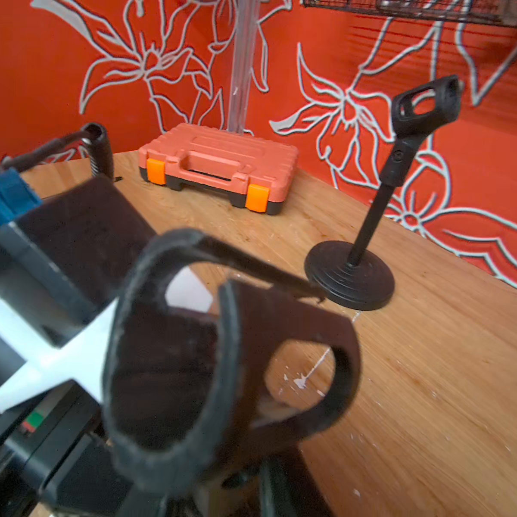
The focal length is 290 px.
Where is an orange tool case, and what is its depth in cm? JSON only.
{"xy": [244, 166], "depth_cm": 49.4}
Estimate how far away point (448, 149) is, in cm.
45.8
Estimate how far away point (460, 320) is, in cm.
35.1
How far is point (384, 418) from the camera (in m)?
0.254
